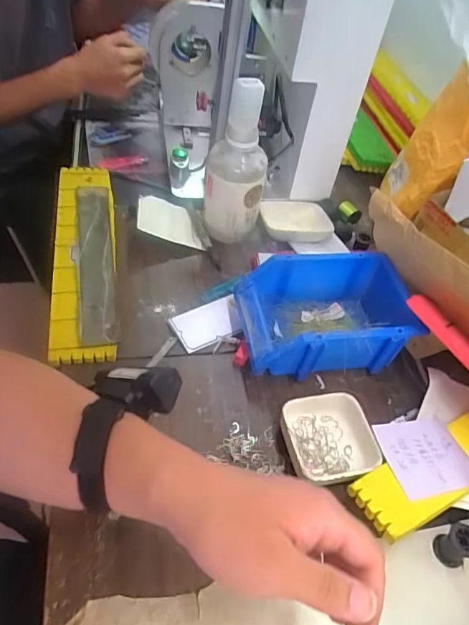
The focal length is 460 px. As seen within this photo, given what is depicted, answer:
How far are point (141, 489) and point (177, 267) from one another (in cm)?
38.2

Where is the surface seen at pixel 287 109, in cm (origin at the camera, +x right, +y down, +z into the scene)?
(7.3, -28.3, 64.0)

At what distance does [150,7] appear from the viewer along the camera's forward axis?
91.2 cm

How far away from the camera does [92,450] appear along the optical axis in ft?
0.98

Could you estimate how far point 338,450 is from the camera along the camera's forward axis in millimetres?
452

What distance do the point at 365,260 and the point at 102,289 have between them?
12.14 inches

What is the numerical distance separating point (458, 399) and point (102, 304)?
40.0 centimetres

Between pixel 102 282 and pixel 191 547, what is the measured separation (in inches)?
13.76

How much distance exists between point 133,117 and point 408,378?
662 millimetres

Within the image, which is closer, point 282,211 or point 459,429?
point 459,429

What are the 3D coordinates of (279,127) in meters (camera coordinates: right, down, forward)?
(0.069, -0.284, 0.704)

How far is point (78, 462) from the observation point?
298 millimetres

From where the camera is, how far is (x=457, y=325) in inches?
18.84

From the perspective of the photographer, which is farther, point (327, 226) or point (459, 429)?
point (327, 226)

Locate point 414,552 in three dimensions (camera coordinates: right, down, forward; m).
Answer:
(0.157, 0.211, 0.402)

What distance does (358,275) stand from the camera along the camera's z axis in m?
0.56

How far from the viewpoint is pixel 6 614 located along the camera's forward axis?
1.470ft

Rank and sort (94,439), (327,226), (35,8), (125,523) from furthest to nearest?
(35,8) → (327,226) → (125,523) → (94,439)

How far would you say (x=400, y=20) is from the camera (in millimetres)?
582

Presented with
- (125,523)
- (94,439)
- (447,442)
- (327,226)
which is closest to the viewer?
(94,439)

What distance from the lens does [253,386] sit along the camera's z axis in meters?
0.52

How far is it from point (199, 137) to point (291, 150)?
206mm

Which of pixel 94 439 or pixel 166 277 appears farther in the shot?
pixel 166 277
